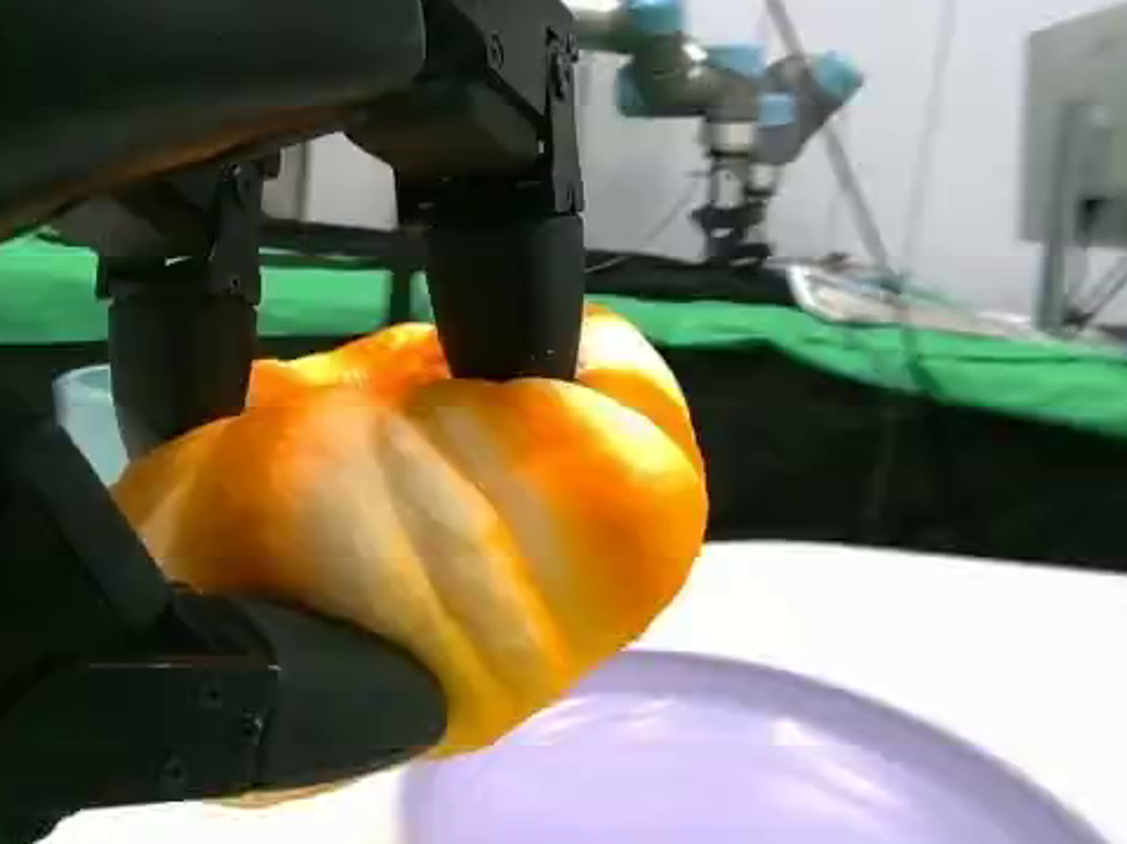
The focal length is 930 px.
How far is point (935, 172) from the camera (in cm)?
198.3
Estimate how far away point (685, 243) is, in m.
2.002
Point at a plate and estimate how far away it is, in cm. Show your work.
Location: (782, 802)
Edges: (408, 773), (1019, 773)
Span in pixels = 1019 − 408 = 611 px
True span ≈ 18.7 cm
Depth = focal length × true span / span in pixels = 930 × 18.7 / 611 = 28.5 cm
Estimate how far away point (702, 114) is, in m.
1.218
